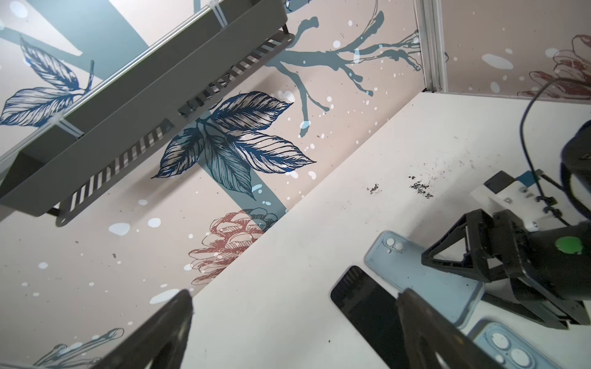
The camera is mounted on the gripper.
Operator: The empty pale blue phone case at column 425, row 278 closer than 20 centimeters to the lens? Return a boolean.
Robot: false
Operator: Where along the depth axis is the black phone at column 368, row 306, counting from the camera (cm)?
Robot: 32.2 centimeters
Operator: Of the surface at column 372, row 231 and the surface at column 400, row 338, which lies nearer to the camera?
Robot: the surface at column 400, row 338
Operator: Need the closer of the surface at column 70, row 53 and the surface at column 180, row 334 to the camera.
Robot: the surface at column 180, row 334
